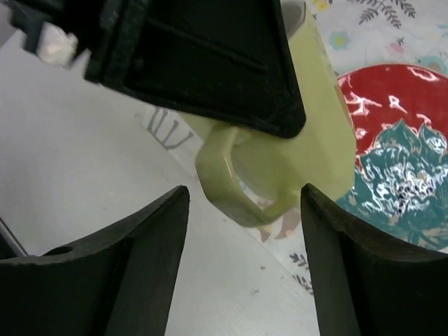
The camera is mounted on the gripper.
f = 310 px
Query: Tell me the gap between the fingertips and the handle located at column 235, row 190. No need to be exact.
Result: about 3 cm
